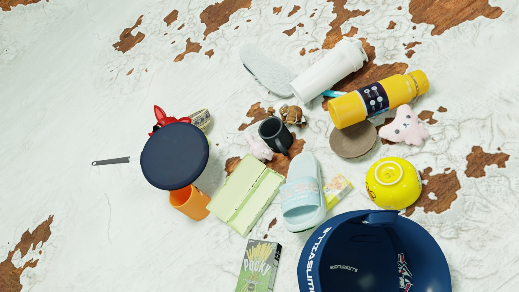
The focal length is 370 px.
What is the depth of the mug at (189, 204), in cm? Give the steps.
Edge pixels: (169, 191), (207, 215)
Real size across the view: about 12.5 cm
Apparent size = sqrt((207 - 169)^2 + (215 - 191)^2) = 45 px
Distance = focal length * real size / apparent size = 370 * 12.5 / 45 = 102.8 cm
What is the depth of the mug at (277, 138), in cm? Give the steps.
Edge pixels: (261, 123), (288, 154)
Real size across the view: about 11.2 cm
Apparent size = sqrt((288 - 261)^2 + (154 - 123)^2) = 41 px
Distance = focal length * real size / apparent size = 370 * 11.2 / 41 = 101.1 cm
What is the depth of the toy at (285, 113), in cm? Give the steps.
Edge pixels: (267, 110), (306, 120)
Real size across the view: about 11.2 cm
Apparent size = sqrt((306 - 267)^2 + (120 - 110)^2) = 40 px
Distance = focal length * real size / apparent size = 370 * 11.2 / 40 = 103.6 cm
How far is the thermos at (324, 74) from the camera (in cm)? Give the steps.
Edge pixels: (298, 99), (362, 43)
Real size across the view: about 23.2 cm
Apparent size = sqrt((362 - 298)^2 + (99 - 43)^2) = 85 px
Distance = focal length * real size / apparent size = 370 * 23.2 / 85 = 101.0 cm
